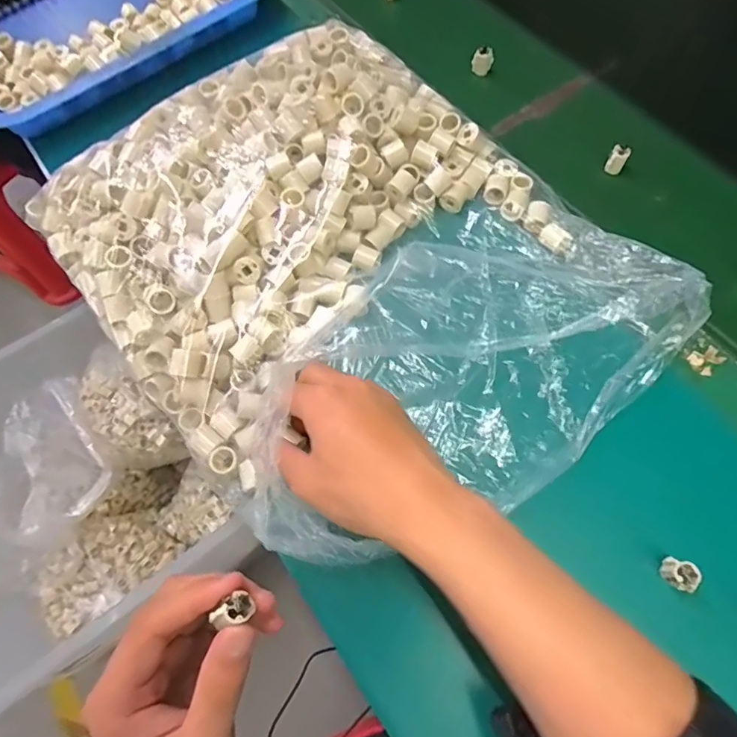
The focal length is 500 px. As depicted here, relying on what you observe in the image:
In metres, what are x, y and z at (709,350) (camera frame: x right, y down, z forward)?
(0.256, -0.014, 0.374)

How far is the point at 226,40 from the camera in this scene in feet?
1.912

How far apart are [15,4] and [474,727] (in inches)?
32.73

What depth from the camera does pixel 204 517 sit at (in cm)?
85.3

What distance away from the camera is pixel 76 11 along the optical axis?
63.7 centimetres

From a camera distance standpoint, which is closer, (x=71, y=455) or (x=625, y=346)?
(x=625, y=346)

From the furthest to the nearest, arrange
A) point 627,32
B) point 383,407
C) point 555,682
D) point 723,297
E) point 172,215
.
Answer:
point 627,32, point 723,297, point 172,215, point 383,407, point 555,682

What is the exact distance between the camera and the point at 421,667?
1.087ft

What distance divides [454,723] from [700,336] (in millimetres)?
324

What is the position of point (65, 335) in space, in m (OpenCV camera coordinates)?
(-0.503, -0.055, 0.837)

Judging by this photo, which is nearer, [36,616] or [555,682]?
[555,682]

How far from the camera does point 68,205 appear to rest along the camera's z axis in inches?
15.41

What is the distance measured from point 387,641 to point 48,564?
28.95 inches

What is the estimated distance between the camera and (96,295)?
378 millimetres

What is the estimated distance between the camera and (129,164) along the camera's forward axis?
40.2 cm

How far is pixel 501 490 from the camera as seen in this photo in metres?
0.337

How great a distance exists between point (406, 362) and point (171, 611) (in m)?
0.226

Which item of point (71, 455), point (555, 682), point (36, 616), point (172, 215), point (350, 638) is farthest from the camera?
point (71, 455)

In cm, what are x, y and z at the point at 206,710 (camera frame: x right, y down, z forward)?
(-7.2, 15.2, 22.4)

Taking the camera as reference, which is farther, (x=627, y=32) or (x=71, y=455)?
(x=627, y=32)

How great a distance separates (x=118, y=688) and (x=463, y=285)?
33.4cm

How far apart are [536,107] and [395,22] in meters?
0.209

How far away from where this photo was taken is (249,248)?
383 millimetres
